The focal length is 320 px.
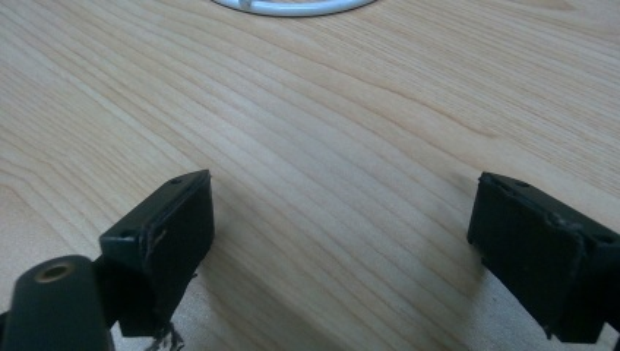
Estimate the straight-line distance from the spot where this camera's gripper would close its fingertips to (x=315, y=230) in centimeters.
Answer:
1.6

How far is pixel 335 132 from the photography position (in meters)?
0.12

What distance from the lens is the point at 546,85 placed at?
131 mm

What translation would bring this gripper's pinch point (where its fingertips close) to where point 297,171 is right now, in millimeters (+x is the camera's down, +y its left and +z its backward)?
(-8, 13, 0)

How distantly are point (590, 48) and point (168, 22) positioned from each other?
0.19 metres

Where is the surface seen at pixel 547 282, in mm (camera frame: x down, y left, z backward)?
(22, -48, -64)

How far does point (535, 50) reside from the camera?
0.459 feet

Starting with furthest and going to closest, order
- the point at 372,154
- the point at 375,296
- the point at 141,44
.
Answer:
the point at 141,44 > the point at 372,154 > the point at 375,296

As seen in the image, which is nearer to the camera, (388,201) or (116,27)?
(388,201)

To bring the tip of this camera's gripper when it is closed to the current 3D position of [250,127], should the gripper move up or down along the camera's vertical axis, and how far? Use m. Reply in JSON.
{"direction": "up", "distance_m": 0.024}

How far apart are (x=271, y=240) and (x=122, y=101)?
0.277ft

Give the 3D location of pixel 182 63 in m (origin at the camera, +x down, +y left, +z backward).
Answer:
(-0.048, 0.055, -0.136)

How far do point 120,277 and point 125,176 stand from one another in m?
0.06

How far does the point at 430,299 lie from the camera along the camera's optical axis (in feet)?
0.31

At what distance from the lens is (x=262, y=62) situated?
13.6 cm

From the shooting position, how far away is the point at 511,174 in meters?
0.11

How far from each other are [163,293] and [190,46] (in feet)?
0.37

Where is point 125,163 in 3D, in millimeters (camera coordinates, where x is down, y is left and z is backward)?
(-4, 66, -114)

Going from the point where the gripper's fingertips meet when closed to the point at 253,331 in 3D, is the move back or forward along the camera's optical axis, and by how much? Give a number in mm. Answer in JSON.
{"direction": "back", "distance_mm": 23}

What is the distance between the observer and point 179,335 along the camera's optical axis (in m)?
0.09

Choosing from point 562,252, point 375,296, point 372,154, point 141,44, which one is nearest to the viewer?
point 562,252

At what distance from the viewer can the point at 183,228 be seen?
0.07 m

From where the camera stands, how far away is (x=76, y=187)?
109 mm

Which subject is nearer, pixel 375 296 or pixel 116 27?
pixel 375 296

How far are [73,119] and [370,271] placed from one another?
12.4 cm

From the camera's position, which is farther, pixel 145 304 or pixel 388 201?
pixel 388 201
